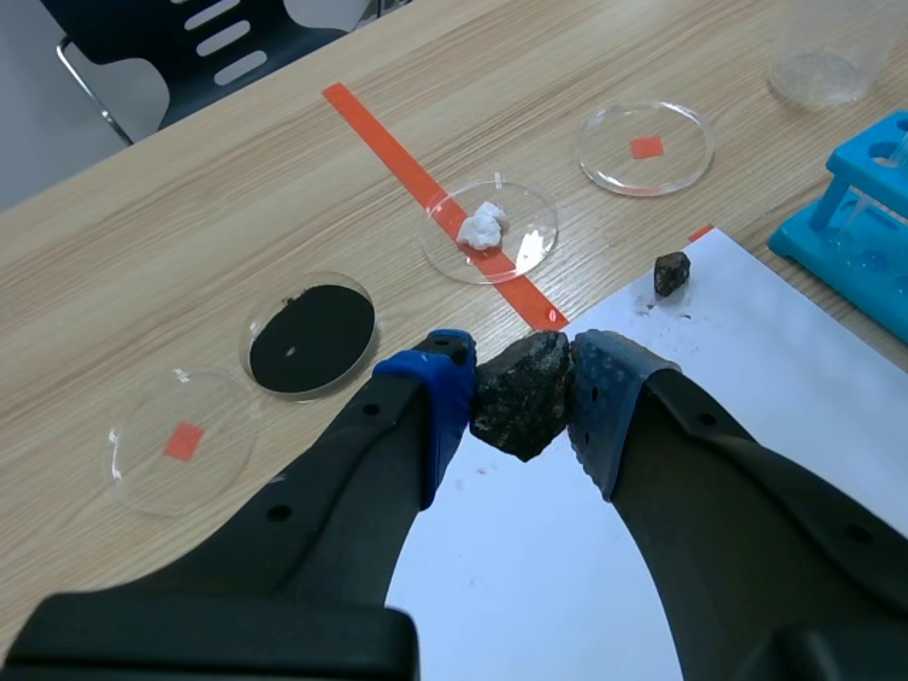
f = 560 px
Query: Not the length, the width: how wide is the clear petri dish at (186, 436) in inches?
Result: 3.5 in.
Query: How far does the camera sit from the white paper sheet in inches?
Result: 10.3 in.
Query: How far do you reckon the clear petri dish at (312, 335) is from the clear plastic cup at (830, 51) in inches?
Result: 14.9 in.
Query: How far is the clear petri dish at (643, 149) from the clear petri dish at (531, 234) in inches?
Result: 4.2 in.
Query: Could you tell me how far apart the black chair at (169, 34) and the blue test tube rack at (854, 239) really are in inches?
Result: 40.7 in.
